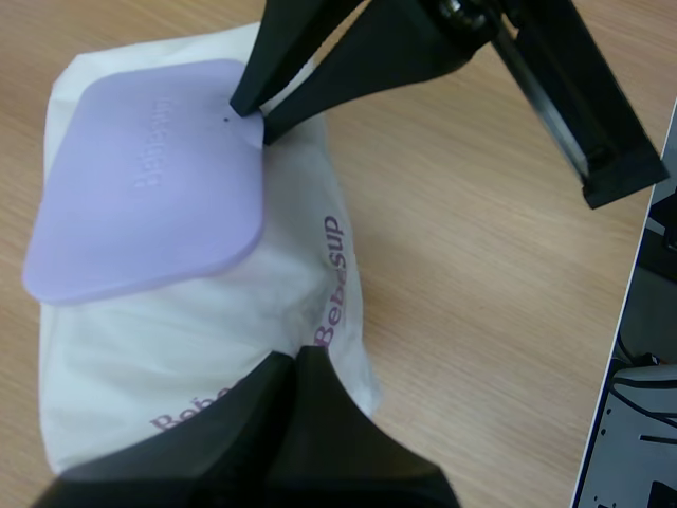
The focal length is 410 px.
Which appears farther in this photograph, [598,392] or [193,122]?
[598,392]

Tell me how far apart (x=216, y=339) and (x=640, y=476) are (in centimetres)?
80.0

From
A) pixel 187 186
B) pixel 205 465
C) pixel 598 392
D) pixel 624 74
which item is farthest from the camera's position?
pixel 624 74

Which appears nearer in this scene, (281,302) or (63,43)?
(281,302)

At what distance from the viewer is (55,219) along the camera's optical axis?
11.8 centimetres

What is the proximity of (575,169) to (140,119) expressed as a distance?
136mm

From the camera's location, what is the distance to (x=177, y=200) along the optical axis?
0.114m

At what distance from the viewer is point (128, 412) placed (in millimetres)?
117

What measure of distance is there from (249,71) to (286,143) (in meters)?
0.033

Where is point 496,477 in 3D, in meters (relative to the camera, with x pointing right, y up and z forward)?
(0.072, -0.108, 0.195)

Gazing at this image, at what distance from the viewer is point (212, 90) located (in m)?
0.144

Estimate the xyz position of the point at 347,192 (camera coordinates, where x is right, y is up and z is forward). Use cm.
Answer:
(0.1, 3.5, 23.6)

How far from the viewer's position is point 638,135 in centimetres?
10.1

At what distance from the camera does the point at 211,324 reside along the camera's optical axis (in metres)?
0.113

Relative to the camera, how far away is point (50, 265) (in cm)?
10.9

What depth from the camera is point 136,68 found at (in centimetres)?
16.3

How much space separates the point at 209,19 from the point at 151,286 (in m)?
0.230

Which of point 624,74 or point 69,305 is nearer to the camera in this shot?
point 69,305

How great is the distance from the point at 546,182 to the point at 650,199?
0.068m

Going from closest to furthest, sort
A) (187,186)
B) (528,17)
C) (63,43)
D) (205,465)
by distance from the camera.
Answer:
(205,465) → (528,17) → (187,186) → (63,43)

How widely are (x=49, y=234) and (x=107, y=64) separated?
0.091 metres

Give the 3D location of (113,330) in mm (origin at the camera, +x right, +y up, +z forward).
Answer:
(-66, -22, 117)

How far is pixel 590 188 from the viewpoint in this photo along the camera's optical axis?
4.35 inches
